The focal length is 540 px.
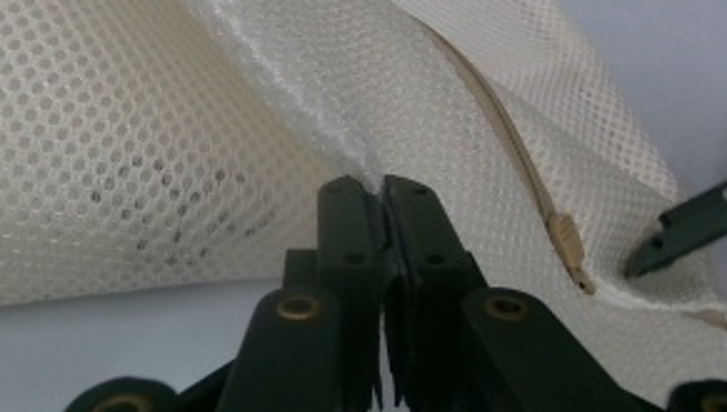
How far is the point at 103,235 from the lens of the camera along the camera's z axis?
123 mm

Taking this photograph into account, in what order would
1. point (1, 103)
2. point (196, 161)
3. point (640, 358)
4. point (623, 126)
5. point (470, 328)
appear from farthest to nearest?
point (623, 126) > point (640, 358) > point (196, 161) > point (1, 103) > point (470, 328)

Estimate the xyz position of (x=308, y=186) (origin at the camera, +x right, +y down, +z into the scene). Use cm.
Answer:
(-1.6, -0.6, 15.1)

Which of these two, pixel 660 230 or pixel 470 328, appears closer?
pixel 470 328

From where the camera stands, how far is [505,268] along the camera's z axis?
6.15 inches

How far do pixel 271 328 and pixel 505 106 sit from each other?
0.134 metres

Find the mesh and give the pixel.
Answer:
(38, 76)

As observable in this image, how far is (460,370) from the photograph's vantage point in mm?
77

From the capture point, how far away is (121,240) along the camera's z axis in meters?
0.127

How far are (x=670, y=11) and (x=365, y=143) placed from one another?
25.1 cm

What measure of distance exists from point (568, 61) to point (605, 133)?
39 millimetres

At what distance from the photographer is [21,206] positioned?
110 millimetres

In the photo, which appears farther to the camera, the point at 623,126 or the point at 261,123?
the point at 623,126

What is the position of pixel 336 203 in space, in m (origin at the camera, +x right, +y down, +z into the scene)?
(-0.005, 0.000, 0.099)

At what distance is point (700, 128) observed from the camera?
266 millimetres

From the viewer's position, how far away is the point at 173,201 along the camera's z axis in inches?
5.09

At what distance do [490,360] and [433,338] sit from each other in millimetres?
17

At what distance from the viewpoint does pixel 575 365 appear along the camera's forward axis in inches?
2.48

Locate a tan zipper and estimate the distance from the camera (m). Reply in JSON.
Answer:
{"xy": [508, 123], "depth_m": 0.176}
